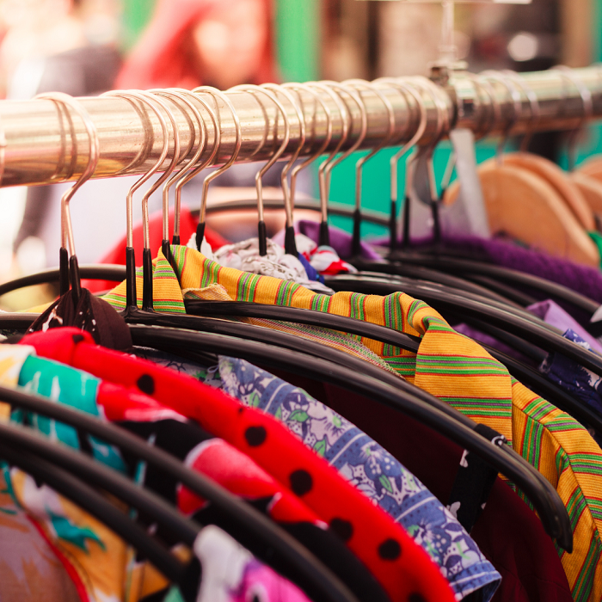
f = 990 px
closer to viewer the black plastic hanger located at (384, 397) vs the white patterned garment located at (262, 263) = black plastic hanger
